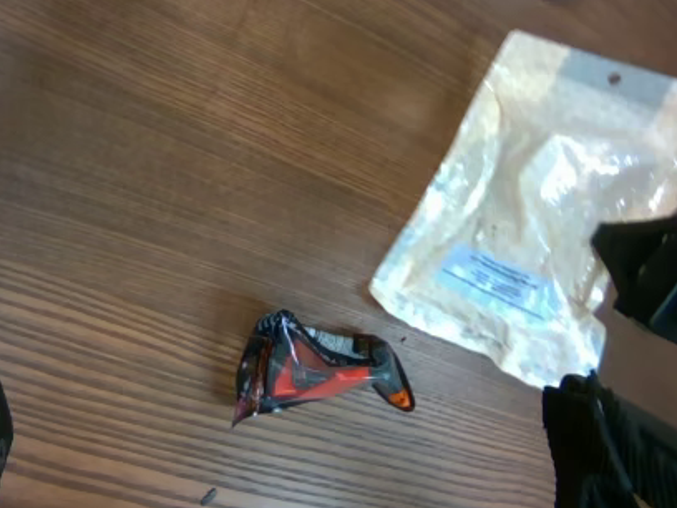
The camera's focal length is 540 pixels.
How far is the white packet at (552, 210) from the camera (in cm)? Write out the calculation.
Real span: about 21.6 cm
Edge pixels: (475, 351), (633, 66)
Span in pixels = sqrt((633 - 475)^2 + (351 - 66)^2) = 326 px
Depth = focal length * real span / span in pixels = 540 * 21.6 / 326 = 35.8 cm
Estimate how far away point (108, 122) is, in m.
0.318
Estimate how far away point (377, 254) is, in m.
0.393
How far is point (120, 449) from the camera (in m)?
0.331
